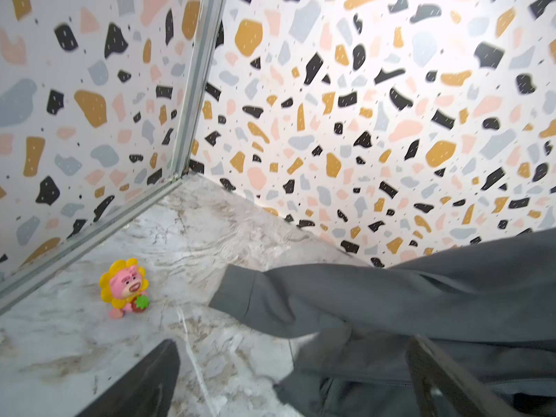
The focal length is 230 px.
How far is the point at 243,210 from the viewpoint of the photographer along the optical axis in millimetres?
608

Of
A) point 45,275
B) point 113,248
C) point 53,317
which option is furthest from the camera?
point 113,248

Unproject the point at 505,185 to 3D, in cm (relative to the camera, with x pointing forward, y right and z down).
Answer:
(54.5, 56.2, -5.3)

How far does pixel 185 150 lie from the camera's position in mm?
630

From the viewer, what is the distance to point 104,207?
1.538 ft

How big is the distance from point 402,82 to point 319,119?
0.624 ft

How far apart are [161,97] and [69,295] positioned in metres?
0.365

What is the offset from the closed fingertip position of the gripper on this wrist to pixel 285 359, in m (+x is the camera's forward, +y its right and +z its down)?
(0.260, 0.008, 0.163)

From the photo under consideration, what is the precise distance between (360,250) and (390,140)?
0.307 metres

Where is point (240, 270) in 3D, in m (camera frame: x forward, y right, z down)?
(0.442, -0.069, 0.111)

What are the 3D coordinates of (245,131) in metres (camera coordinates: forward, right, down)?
(0.606, -0.080, -0.180)

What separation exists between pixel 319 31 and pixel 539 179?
0.607 m

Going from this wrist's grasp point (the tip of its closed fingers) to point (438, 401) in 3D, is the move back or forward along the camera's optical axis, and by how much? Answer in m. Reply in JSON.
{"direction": "back", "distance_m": 0.018}

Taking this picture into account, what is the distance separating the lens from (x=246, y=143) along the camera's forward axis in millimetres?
618

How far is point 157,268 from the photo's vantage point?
0.385 metres

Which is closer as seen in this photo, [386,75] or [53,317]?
[53,317]

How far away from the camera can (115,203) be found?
1.620 ft

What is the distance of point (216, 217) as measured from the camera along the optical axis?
541 millimetres

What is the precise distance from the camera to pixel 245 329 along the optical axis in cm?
36.3

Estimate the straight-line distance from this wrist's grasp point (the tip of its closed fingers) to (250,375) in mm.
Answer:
279

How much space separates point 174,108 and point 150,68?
11.4cm

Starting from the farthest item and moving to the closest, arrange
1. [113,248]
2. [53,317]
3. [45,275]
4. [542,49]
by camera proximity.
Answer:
[542,49], [113,248], [45,275], [53,317]

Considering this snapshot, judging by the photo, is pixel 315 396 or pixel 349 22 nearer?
pixel 315 396

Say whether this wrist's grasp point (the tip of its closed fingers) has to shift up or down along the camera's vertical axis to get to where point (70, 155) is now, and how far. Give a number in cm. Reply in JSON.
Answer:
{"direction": "up", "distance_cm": 12.6}

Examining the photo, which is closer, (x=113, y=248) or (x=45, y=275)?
(x=45, y=275)

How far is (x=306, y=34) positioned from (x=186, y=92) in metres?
0.291

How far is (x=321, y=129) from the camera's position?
0.571 metres
